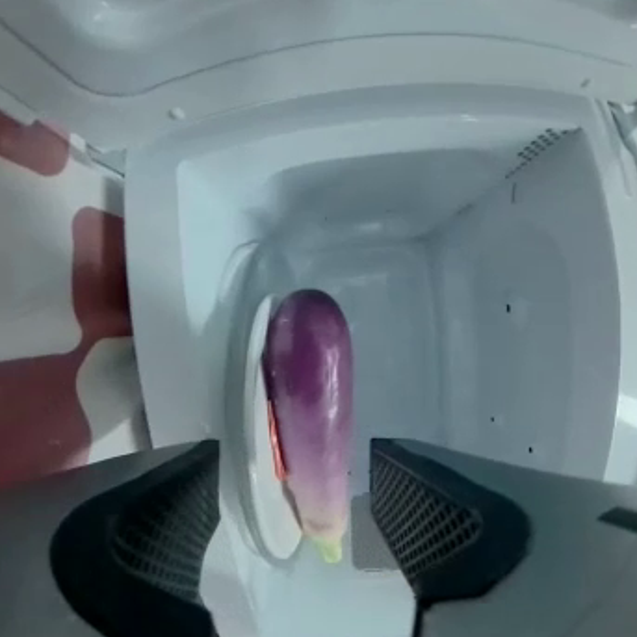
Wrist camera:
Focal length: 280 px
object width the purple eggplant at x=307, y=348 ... 3.9 cm
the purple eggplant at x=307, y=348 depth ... 13.1 cm
